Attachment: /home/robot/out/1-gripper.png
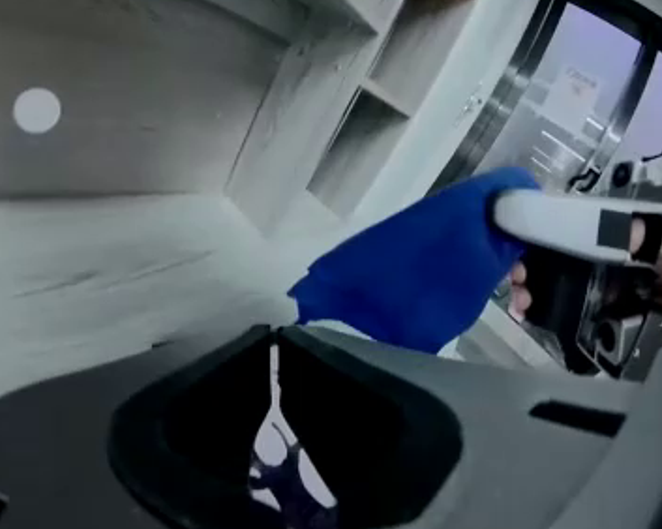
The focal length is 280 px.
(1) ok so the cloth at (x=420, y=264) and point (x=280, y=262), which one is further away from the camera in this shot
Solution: Point (x=280, y=262)
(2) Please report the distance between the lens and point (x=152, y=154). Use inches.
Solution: 12.1 inches
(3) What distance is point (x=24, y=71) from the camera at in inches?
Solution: 5.0 inches
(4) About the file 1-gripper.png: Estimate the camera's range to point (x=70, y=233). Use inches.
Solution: 9.0 inches
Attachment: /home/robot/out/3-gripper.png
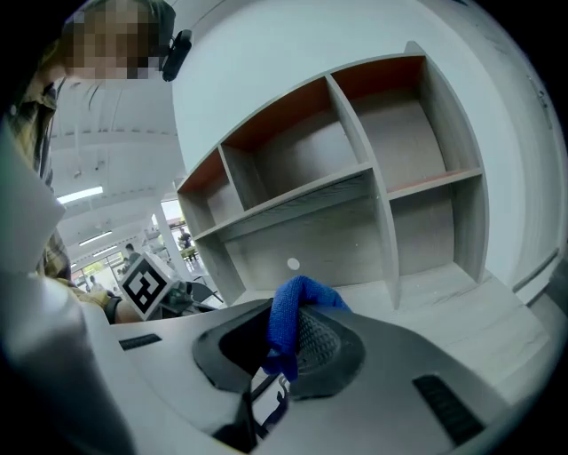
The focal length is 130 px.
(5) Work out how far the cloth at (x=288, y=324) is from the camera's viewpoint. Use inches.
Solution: 3.1 inches
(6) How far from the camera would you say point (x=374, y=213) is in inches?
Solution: 12.5 inches
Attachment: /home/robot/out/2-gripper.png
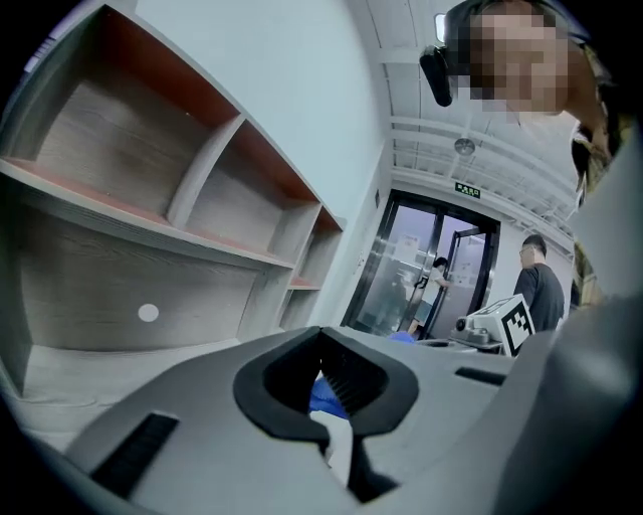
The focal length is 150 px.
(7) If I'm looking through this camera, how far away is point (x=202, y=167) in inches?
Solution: 6.8 inches
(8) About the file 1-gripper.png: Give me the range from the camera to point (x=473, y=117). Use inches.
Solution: 64.8 inches
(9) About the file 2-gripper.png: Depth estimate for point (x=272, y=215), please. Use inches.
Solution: 18.6 inches
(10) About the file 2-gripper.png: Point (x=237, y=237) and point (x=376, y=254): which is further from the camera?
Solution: Point (x=376, y=254)
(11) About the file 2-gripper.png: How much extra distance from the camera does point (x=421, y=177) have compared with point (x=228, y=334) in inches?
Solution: 51.0 inches
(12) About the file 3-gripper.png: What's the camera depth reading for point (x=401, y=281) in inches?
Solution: 12.3 inches
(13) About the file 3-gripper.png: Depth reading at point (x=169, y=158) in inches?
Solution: 80.2 inches
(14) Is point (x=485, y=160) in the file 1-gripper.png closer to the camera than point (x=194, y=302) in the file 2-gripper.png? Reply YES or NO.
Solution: NO
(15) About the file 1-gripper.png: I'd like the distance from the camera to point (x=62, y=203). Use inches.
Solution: 9.5 inches
